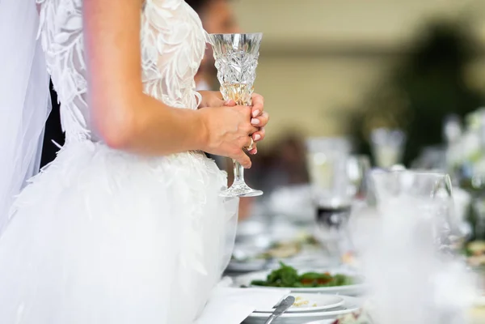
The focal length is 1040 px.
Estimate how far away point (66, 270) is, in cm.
149.7
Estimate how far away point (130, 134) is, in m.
1.44
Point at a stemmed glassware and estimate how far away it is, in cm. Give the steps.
Position in the image: (237, 86)
Edge pixels: (235, 34), (240, 196)
Apparent size = √((240 − 235)² + (196 − 34)²) = 162 px
True size ≈ 26.0 cm
Depth = focal length × true size ÷ apparent size = 1040 × 26.0 ÷ 162 = 166.9 cm
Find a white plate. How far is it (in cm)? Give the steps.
Position in the image: (318, 289)
Edge pixels: (234, 279), (364, 289)
Apparent size = √((364 − 234)² + (289 − 279)²) = 130 px
True size ≈ 22.5 cm
Depth = focal length × true size ÷ apparent size = 1040 × 22.5 ÷ 130 = 180.0 cm
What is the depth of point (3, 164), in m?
1.70
